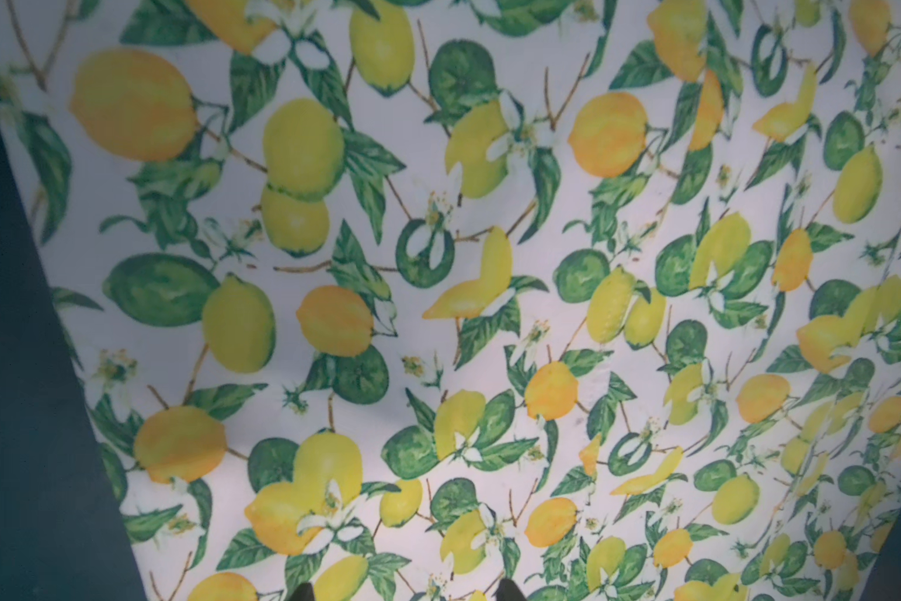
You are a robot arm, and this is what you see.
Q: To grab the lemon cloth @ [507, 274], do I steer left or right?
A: right
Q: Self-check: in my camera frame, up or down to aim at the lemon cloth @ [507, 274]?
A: up
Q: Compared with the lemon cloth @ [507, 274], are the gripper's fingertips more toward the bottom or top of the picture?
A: bottom
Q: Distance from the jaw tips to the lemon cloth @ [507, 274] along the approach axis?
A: about 2.8 in
